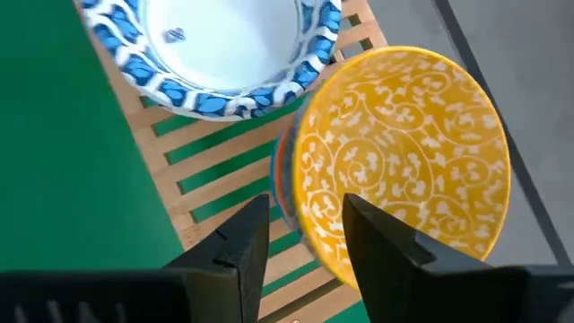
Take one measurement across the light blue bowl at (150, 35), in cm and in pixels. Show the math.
Real span ≈ 15.0 cm
Edges: (114, 60), (328, 60)
Span in pixels = 328 − 114 = 214 px
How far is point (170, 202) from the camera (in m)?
0.240
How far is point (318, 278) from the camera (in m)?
0.250
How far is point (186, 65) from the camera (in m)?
0.239
